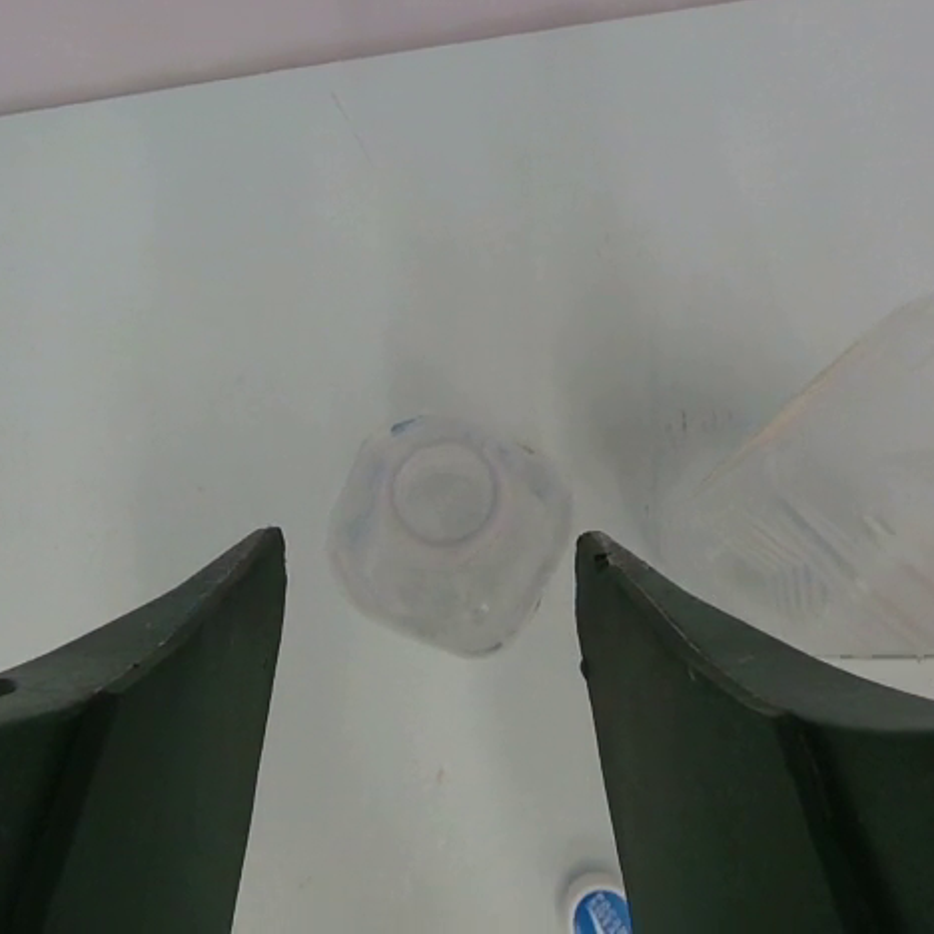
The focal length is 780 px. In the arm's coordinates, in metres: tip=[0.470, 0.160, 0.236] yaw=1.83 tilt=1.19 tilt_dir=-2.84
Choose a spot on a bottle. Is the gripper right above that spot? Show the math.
Bottle: pixel (889, 519)
Spot straight below the gripper: (456, 594)
Offset right in the picture: about 0.113 m
Offset up in the picture: about 0.016 m
Picture right, in the arm's axes = (cos(yaw), sin(yaw)) = (cos(1.83), sin(1.83)) = (-0.256, 0.967)
Picture up, in the arm's axes = (-sin(yaw), cos(yaw)) = (-0.967, -0.256)
Move = offset right * picture right + offset up * picture up = 0.113 * (-0.256, 0.967) + 0.016 * (-0.967, -0.256) = (-0.044, 0.105) m
Goal = tip + move = (0.470, 0.160) + (-0.044, 0.105) = (0.426, 0.265) m
Distance to move = sqrt((-0.044)^2 + 0.105^2) = 0.114 m
Lined up (within 0.02 m)? 0.114 >= 0.02, so no
